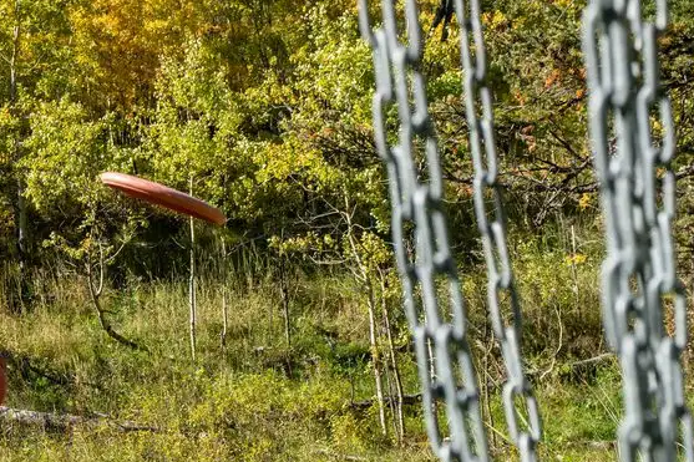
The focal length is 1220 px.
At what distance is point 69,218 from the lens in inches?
833

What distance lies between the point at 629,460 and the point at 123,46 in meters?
22.5

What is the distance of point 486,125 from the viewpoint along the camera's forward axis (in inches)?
53.2

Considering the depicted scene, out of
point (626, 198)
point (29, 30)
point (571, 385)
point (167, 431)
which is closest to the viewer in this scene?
point (626, 198)

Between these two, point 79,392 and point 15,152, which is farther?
point 15,152

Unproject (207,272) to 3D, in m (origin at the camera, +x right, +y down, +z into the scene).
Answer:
(-2.26, 0.67, 19.67)

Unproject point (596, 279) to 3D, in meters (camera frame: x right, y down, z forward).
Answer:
(3.19, 0.64, 15.92)

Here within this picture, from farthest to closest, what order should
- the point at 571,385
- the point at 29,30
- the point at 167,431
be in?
the point at 29,30
the point at 571,385
the point at 167,431

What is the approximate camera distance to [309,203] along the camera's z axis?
19.5 meters

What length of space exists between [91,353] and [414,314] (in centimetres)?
1505

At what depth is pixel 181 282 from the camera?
19.2m

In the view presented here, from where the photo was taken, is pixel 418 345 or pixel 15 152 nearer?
pixel 418 345

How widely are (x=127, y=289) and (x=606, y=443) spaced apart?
10.6 metres

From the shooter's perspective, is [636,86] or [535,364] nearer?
[636,86]

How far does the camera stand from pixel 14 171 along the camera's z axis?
19396mm

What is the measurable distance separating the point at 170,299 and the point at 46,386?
382 centimetres

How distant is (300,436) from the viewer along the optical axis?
12.0 metres

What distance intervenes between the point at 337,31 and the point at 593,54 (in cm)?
1361

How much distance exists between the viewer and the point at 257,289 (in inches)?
734

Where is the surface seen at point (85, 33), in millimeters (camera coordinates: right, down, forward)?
(-4658, -3505, 21911)

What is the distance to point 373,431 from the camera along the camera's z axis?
12.8m

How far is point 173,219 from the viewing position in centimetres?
2296

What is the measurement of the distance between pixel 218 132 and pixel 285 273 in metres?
4.13
